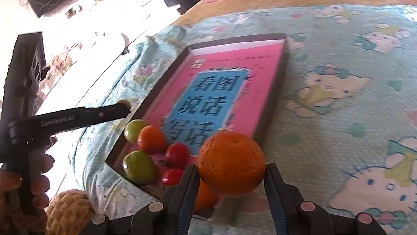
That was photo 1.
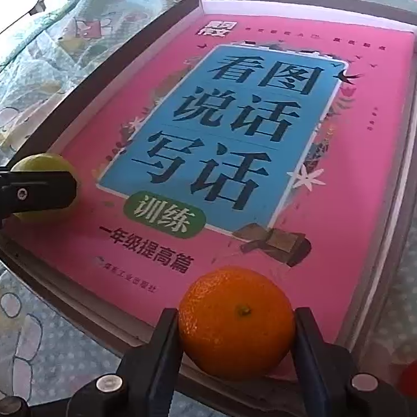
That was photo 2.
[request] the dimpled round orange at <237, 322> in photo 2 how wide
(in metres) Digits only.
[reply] 0.037
